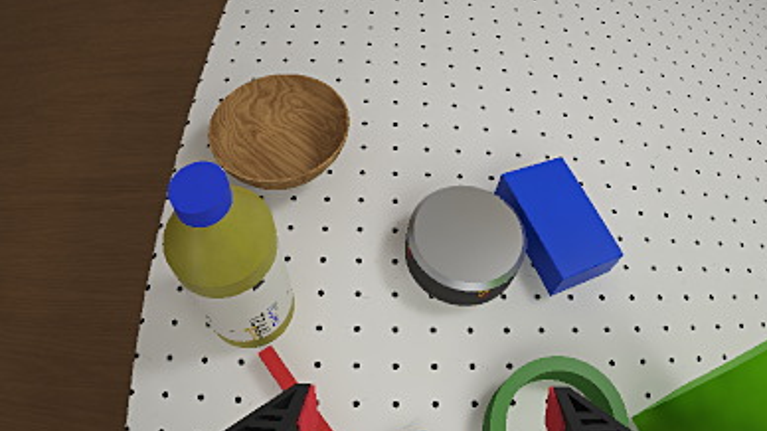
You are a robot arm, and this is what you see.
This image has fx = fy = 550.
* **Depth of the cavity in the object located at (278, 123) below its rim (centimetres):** 4.2
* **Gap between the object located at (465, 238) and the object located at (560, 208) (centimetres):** 0.6
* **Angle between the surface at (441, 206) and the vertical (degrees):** 89
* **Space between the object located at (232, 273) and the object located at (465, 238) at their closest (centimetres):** 8.4
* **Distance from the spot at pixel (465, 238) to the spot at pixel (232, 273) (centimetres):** 16.7
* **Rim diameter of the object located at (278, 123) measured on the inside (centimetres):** 10.5
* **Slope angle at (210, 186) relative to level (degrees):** 0
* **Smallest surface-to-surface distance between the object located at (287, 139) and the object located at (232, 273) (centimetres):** 4.2
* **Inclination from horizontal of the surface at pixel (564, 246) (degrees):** 0
